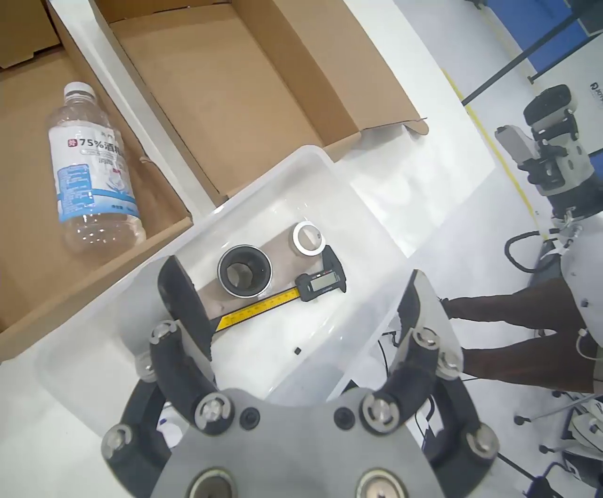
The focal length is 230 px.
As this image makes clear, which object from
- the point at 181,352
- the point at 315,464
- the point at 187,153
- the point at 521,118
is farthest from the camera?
the point at 521,118

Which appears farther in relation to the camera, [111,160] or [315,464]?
[111,160]

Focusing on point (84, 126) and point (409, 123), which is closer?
point (84, 126)

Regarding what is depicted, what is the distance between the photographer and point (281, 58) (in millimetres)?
327

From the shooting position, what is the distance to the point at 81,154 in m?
0.18

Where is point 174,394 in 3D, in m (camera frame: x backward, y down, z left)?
(-0.068, 0.042, 0.038)

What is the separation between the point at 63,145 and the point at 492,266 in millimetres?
2194

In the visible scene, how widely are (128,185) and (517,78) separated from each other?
439.8 cm

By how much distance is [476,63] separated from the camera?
2.26 meters

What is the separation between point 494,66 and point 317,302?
397.4 centimetres

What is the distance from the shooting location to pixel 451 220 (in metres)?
1.53

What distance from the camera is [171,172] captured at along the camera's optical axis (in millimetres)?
270

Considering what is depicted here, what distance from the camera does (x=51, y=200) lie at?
0.713 ft

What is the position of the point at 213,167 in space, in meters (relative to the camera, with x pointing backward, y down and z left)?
(-0.288, -0.118, 0.109)

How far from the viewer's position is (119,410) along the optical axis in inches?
8.47

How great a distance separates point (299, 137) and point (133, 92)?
22.5 centimetres

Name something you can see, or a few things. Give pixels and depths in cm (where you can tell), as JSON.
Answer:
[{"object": "caliper", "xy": [301, 294], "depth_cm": 29.2}, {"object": "clear bin", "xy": [329, 165]}, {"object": "white ring", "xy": [307, 238]}, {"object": "black sleeve", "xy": [245, 270], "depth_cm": 25.1}]

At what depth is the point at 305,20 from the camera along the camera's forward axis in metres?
0.32
